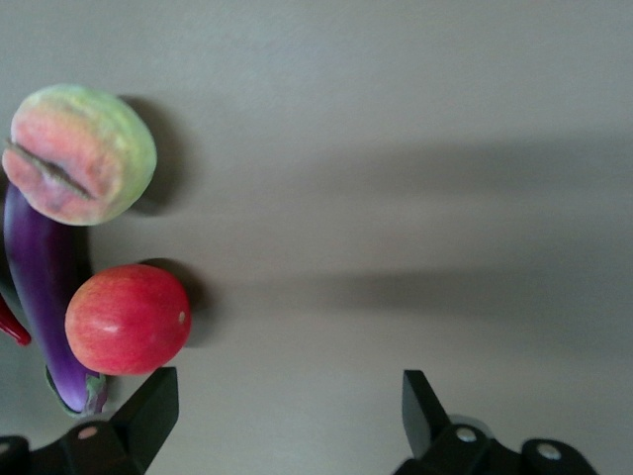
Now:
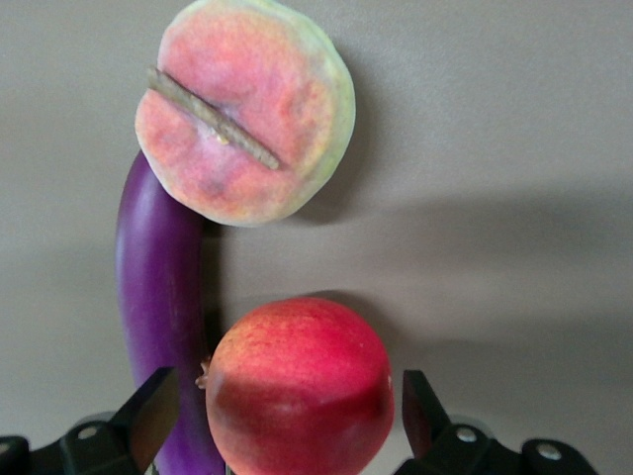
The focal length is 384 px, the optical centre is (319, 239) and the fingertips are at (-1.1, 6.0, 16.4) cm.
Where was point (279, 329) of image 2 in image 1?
[108, 285]
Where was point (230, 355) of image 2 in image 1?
[77, 300]
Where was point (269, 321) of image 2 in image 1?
[103, 280]
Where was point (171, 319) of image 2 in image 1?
[48, 275]
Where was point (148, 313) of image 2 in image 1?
[30, 273]
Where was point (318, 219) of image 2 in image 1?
[150, 212]
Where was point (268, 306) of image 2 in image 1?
[107, 270]
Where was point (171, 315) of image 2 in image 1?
[48, 273]
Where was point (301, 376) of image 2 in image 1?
[115, 311]
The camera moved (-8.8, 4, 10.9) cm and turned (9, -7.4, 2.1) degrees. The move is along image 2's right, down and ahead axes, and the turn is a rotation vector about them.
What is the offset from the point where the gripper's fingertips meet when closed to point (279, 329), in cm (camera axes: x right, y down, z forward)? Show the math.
In image 1: (108, 285)
Lens distortion: small
With the camera's turn undone = (108, 285) rotated by (-9, 7.4, -2.1) degrees = (166, 350)
Parallax in x = 166 - 279 = -113 px
Pixels from centre = 166 - 319 = -153 px
Depth = (focal length * move right - pixels from centre * move ahead) / parallax = (384 * (-8.8) - (-153) * 10.9) / (-113) = (-3379.2 - (-1667.7)) / (-113) = -1711.5 / (-113) = 15.1 cm
Right of the camera = (x - centre x) * depth / focal length = (279 - 319) * 15.1 / 384 = -1.6 cm
Down from the camera = (y - centre y) * depth / focal length = (329 - 239) * 15.1 / 384 = 3.5 cm
Offset = (right, down, depth) - fingertips = (-1.6, 3.5, 15.1) - (-1.1, 6.0, 16.4) = (-0.5, -2.5, -1.3) cm
Between the fingers? no
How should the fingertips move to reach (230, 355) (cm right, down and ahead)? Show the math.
In image 1: (77, 300)
Lens distortion: small
With the camera's turn undone = (77, 300) rotated by (-9, 7.4, -2.1) degrees = (137, 365)
Parallax in x = 137 - 230 = -93 px
Pixels from centre = 137 - 319 = -182 px
Depth = (focal length * move right - pixels from centre * move ahead) / parallax = (384 * (-8.8) - (-182) * 10.9) / (-93) = (-3379.2 - (-1983.8)) / (-93) = -1395.4 / (-93) = 15.0 cm
Right of the camera = (x - centre x) * depth / focal length = (230 - 319) * 15.0 / 384 = -3.5 cm
Down from the camera = (y - centre y) * depth / focal length = (355 - 239) * 15.0 / 384 = 4.5 cm
Offset = (right, down, depth) - fingertips = (-3.5, 4.5, 15.0) - (-1.1, 6.0, 16.4) = (-2.4, -1.5, -1.4) cm
Between the fingers? maybe
